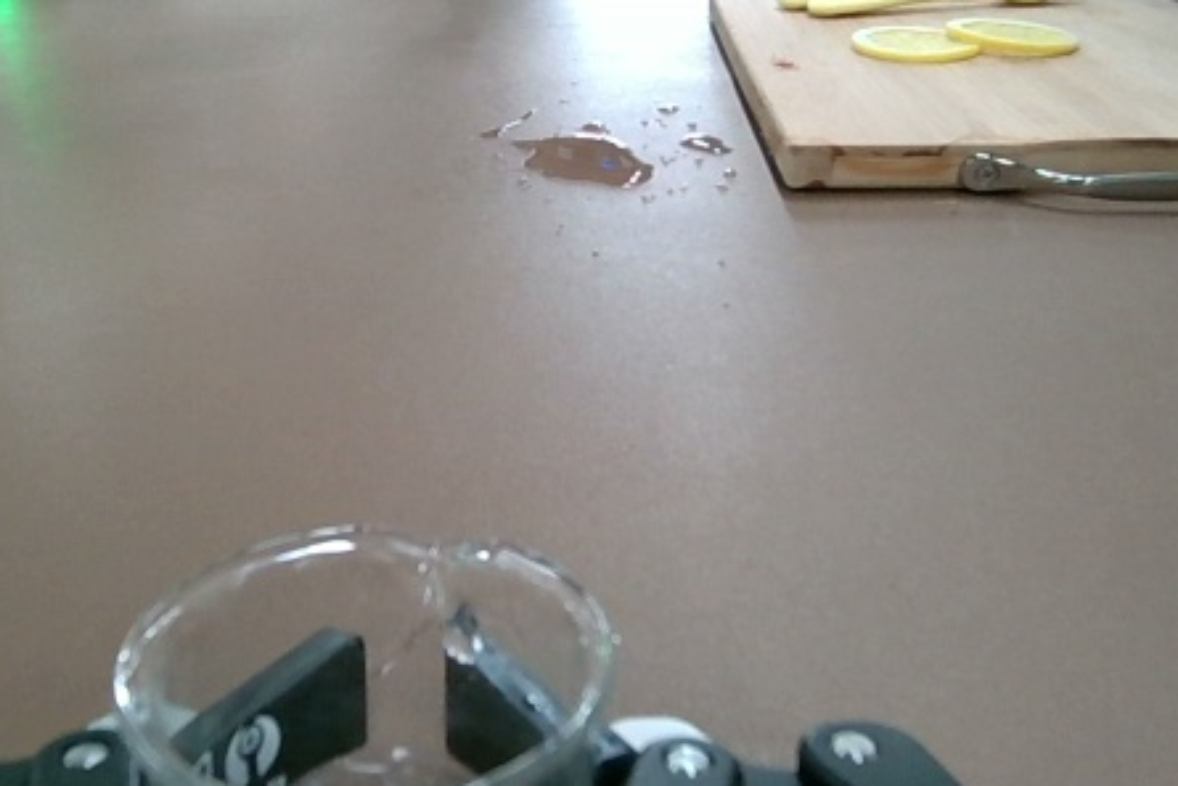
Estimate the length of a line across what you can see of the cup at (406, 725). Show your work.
Real size ≈ 5.4 cm
Opposite edges: (123, 725), (594, 725)
Size in pixels = 594 - 123 = 471 px
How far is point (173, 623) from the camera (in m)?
0.141
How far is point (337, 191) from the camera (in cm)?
40.1
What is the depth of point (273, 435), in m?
0.249
